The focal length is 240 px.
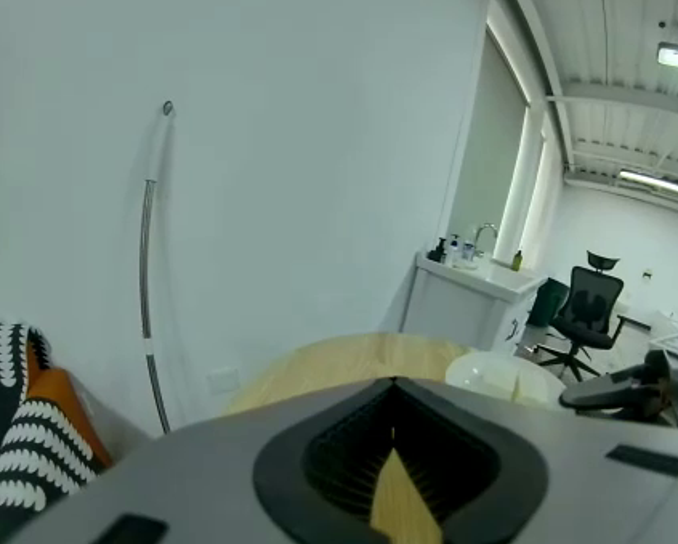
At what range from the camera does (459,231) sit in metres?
1.50

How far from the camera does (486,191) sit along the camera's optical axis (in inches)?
63.92

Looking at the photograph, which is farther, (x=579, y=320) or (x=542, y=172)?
(x=542, y=172)

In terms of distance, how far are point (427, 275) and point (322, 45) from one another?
98.4 cm

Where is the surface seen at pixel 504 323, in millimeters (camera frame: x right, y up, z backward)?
(666, -222, -836)

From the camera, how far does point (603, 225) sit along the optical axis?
2.70m

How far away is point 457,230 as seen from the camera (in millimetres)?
1473

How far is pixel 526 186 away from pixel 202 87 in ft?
9.05

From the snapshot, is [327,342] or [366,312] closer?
[327,342]

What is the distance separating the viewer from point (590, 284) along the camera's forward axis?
57.08 inches

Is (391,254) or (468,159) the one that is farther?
(468,159)

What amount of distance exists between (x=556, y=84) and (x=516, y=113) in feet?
1.94

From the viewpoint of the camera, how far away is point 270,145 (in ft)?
1.99

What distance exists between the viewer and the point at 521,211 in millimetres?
2030

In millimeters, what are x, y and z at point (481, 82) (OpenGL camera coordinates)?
(884, 1275, -1159)

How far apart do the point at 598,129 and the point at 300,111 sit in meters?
4.09

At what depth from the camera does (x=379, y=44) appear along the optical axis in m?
0.63

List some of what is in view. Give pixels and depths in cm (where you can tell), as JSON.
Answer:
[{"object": "plate", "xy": [499, 371]}, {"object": "table", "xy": [339, 363], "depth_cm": 43.5}]
